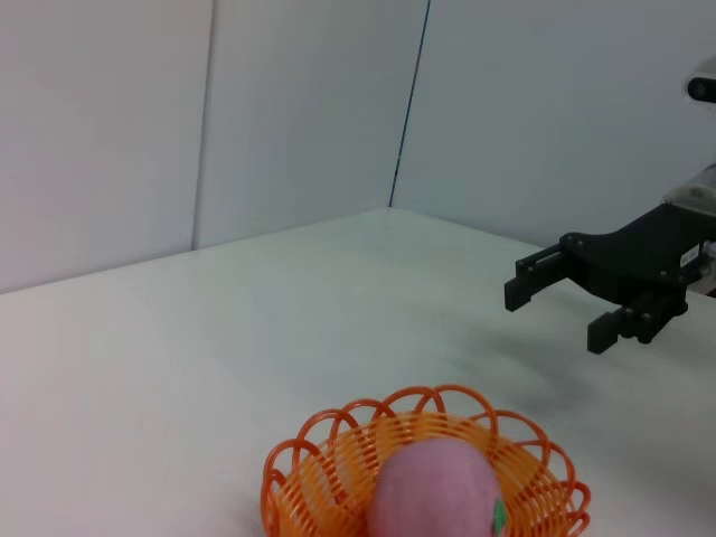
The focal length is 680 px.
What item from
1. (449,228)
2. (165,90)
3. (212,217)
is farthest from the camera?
(449,228)

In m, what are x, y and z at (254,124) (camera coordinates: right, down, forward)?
(-0.091, -0.141, 0.652)

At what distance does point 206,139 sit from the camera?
0.605m

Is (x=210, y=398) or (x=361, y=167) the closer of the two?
(x=210, y=398)

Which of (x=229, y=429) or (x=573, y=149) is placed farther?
(x=573, y=149)

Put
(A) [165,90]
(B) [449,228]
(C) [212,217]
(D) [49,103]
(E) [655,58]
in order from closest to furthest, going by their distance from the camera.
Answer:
(D) [49,103] → (A) [165,90] → (C) [212,217] → (E) [655,58] → (B) [449,228]

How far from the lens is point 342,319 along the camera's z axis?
0.545m

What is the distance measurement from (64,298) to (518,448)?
1.104ft

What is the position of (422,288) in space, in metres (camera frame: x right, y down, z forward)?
(0.069, 0.016, 0.652)

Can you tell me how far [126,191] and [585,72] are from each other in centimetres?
54.1

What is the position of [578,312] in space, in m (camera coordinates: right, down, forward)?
(0.220, 0.039, 0.660)

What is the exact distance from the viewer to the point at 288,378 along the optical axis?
438 millimetres

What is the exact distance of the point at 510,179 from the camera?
863 mm

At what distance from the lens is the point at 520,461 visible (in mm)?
343

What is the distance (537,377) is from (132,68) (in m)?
0.380

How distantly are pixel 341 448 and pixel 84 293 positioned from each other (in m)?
0.283

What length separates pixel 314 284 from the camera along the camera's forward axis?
61.0cm

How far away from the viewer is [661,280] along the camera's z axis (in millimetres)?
410

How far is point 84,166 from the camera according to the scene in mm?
510

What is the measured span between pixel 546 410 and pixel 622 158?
450 mm

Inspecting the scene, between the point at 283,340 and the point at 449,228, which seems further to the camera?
the point at 449,228

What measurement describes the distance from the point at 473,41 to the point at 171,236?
46.4 centimetres

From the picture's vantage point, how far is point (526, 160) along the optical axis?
0.849 m
